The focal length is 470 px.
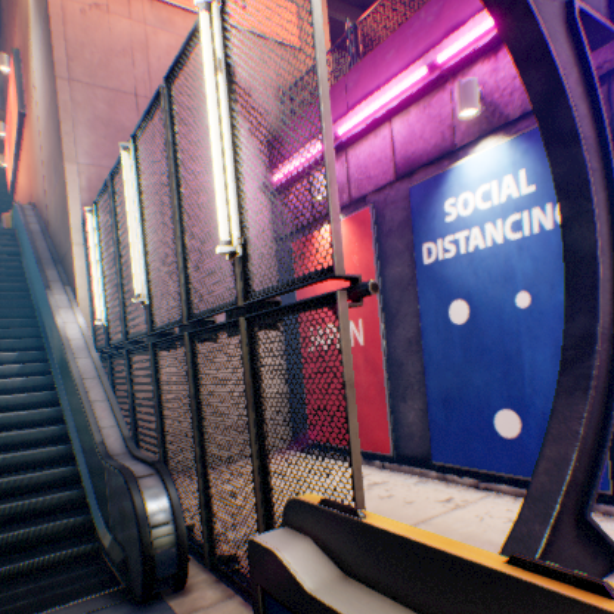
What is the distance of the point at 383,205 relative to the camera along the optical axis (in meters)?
8.26

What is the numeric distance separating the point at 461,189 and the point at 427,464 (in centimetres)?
422

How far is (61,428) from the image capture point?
6796mm

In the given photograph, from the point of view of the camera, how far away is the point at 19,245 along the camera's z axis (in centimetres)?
1213

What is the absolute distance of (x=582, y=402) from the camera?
3696 mm

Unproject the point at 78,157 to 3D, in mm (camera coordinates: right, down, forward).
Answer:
(-4165, -2663, 9259)

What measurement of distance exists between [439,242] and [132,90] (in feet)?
22.8

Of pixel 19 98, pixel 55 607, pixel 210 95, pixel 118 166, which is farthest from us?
pixel 19 98

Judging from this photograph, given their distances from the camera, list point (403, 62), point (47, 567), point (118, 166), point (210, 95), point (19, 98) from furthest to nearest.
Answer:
point (19, 98)
point (403, 62)
point (118, 166)
point (47, 567)
point (210, 95)

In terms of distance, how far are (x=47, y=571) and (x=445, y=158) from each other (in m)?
7.34

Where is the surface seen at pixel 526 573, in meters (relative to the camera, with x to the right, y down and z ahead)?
(0.63, 0.77, 1.25)

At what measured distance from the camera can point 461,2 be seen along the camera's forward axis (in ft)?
23.0

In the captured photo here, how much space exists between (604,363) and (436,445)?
3.48 m

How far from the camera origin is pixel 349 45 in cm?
971

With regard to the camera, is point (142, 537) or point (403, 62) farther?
point (403, 62)

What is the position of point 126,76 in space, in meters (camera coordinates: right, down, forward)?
(-3.50, -4.40, 10.01)

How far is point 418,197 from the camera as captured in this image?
742 centimetres

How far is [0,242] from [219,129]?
10.5m

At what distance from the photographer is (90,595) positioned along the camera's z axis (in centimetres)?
424

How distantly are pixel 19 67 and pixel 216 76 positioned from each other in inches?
510

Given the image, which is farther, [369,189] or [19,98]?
[19,98]

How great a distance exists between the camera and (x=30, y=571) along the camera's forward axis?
15.9ft

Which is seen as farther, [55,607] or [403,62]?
[403,62]
